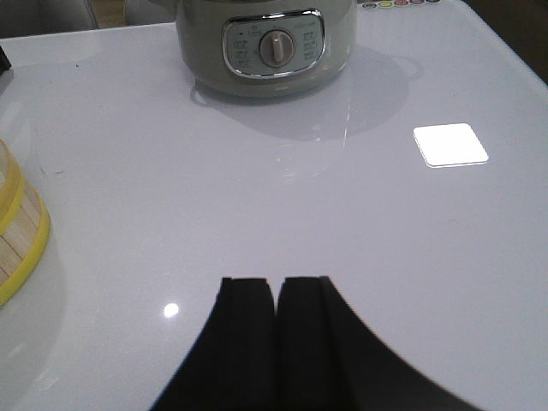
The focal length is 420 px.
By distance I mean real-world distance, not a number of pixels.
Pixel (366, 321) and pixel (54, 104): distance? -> roughly 20.5in
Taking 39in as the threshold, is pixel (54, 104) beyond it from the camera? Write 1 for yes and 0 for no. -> 0
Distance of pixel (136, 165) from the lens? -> Somewhere near 19.5in.
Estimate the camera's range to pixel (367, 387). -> Pixel (367, 387) sits about 2.8in away.
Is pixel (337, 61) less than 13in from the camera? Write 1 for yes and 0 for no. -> 0
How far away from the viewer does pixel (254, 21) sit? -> 18.5in from the camera.
